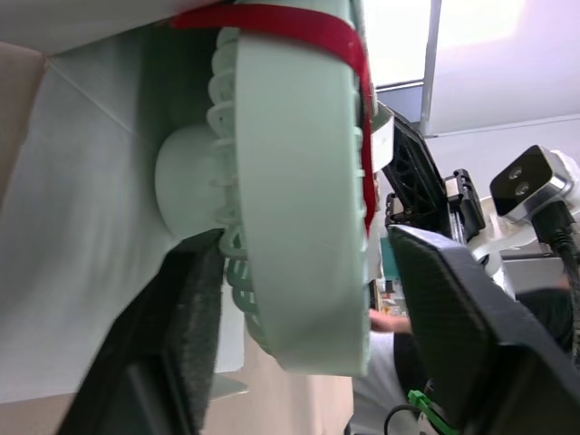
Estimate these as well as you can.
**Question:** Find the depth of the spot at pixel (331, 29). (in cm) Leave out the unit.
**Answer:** 7.1

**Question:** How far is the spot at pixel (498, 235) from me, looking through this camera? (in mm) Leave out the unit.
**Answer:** 216

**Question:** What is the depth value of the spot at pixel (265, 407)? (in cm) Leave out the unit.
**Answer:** 22.0

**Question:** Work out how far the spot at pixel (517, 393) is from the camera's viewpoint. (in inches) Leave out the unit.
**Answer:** 2.6

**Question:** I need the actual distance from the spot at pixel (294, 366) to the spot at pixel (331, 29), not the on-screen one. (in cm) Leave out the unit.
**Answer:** 7.8

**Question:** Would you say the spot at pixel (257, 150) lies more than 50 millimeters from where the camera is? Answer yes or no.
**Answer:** Yes

